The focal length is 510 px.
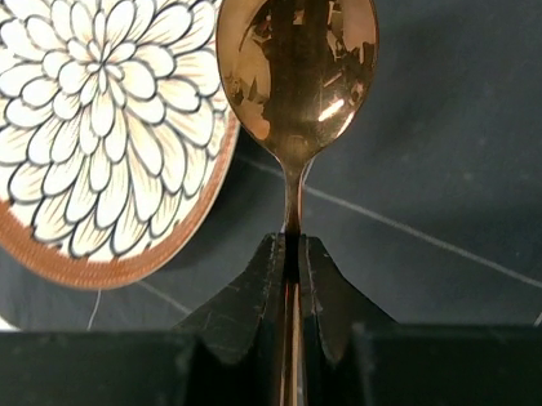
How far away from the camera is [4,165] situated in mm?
278

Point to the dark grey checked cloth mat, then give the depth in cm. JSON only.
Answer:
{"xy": [503, 102], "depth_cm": 15.9}

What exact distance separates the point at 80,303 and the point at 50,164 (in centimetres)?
8.1

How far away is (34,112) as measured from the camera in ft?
0.907

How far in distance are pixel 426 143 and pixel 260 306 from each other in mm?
105

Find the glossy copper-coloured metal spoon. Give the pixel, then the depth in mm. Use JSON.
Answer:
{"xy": [297, 50], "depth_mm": 126}

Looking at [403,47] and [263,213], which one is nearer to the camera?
[403,47]

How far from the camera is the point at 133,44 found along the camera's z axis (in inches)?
9.13

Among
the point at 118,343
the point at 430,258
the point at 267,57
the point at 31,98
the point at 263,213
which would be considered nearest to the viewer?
the point at 118,343

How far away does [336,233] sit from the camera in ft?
0.651

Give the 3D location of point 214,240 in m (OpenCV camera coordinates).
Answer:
(-0.025, 0.017, 0.233)

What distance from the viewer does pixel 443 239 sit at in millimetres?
176

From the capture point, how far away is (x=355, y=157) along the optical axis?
0.189 m

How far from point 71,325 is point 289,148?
0.724 ft

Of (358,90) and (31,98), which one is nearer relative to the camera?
(358,90)

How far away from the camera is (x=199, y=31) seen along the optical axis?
0.690ft

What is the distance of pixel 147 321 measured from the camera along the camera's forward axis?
26.8cm

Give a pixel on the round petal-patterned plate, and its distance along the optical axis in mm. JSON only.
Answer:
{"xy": [78, 76], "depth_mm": 255}

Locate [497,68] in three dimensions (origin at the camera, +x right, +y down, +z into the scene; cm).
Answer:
(7.3, -4.3, 15.8)

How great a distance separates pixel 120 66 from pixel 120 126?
28 millimetres
